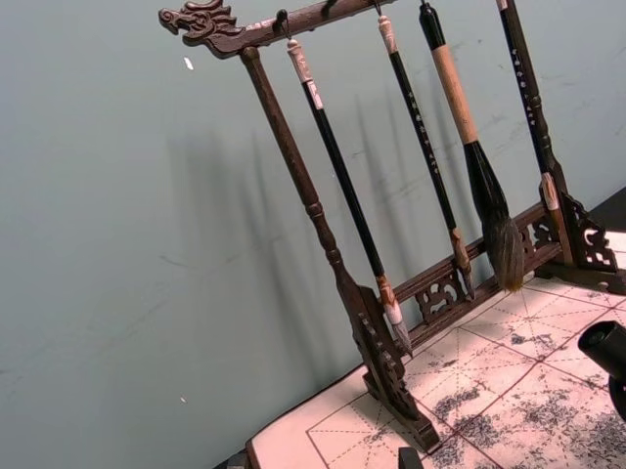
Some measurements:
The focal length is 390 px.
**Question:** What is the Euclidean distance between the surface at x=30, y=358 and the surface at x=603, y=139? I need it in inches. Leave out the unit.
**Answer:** 27.7

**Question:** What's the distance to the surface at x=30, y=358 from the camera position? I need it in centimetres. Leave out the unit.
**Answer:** 32.8

